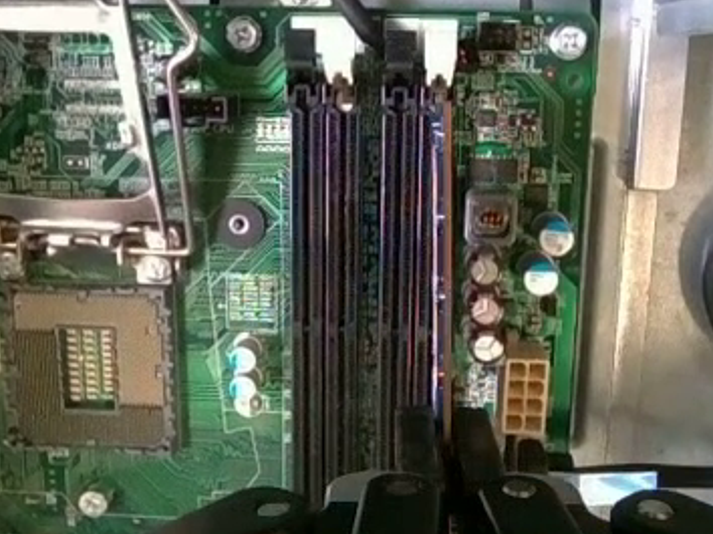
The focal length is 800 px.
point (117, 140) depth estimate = 18.5 centimeters.
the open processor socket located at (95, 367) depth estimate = 20.0 centimeters.
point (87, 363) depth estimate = 20.0 centimeters.
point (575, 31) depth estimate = 17.0 centimeters.
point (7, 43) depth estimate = 17.9 centimeters.
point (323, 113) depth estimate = 17.5 centimeters.
